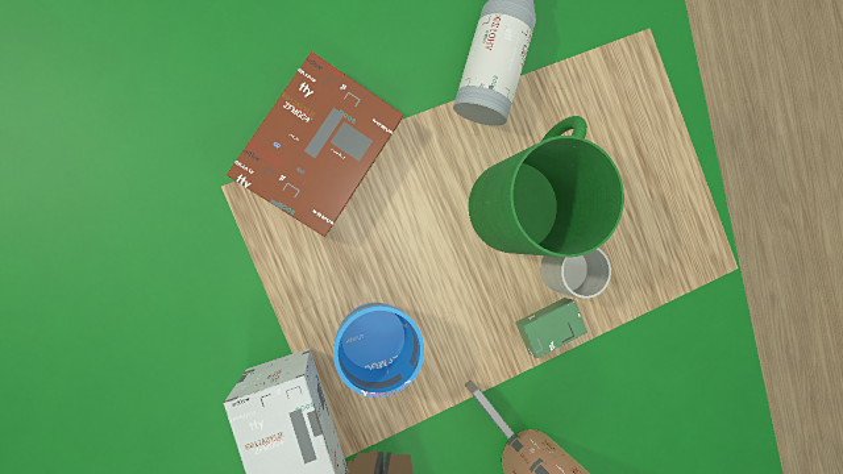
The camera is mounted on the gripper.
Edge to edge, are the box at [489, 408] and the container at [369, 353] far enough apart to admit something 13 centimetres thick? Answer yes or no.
No.
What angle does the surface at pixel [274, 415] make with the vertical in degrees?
90 degrees.
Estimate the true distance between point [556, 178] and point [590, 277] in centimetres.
10 centimetres.
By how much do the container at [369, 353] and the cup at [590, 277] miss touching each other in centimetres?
13 centimetres.
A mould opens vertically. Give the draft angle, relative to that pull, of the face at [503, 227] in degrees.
0 degrees.
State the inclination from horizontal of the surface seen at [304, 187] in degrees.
0 degrees.
